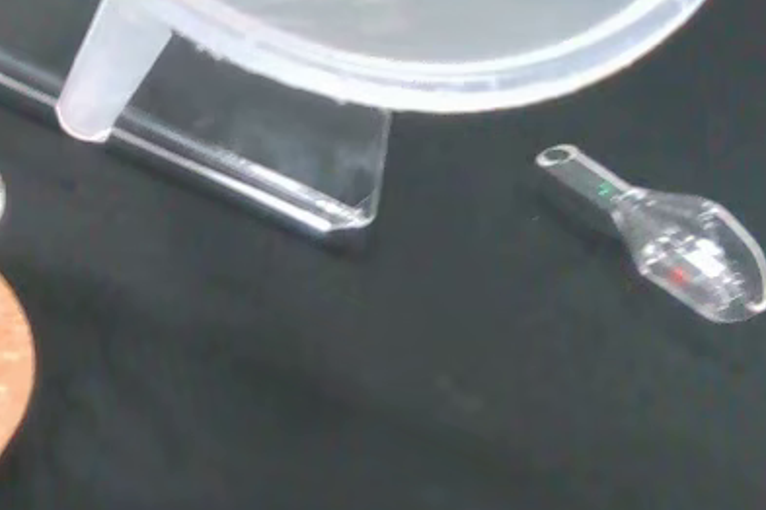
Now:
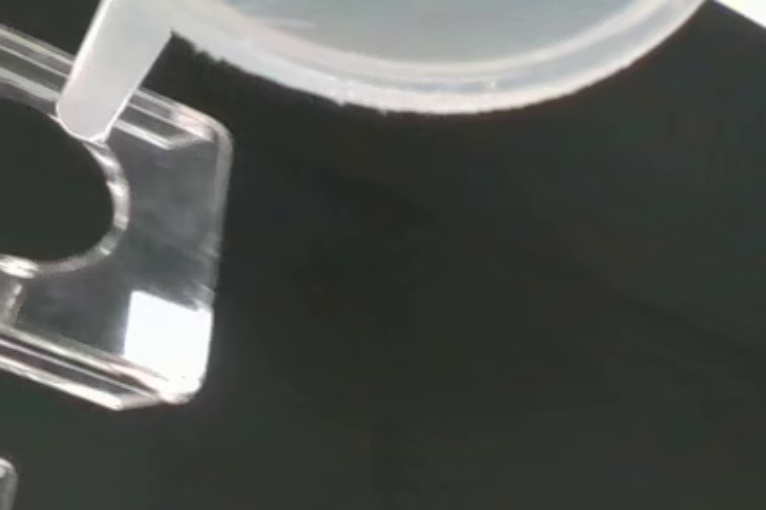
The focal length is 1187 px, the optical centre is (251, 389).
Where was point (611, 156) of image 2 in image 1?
out of view
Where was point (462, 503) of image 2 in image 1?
[758, 153]
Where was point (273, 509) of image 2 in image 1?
[600, 123]
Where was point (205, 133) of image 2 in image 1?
out of view
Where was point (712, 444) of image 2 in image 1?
out of view
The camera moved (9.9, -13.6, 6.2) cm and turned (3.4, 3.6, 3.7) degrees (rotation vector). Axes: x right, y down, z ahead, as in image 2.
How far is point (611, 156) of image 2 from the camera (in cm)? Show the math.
In image 1: out of view, so can't triangulate
Depth ≈ 69.5 cm
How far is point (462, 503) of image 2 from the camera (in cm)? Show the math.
In image 1: (758, 153)
Lens distortion: small
Without the rotation = (758, 153) rotated by (-3.4, -3.6, -3.7) degrees = (654, 201)
Parallax in y = 201 − 503 = -302 px
Pixels from centre = 201 − 389 = -188 px
Depth = (focal length × move down − pixels from centre × move ahead) / parallax = (1187 × (-13.6) − (-188) × 6.2) / (-302) = (-16143.2 − (-1165.6)) / (-302) = -14977.6 / (-302) = 49.6 cm
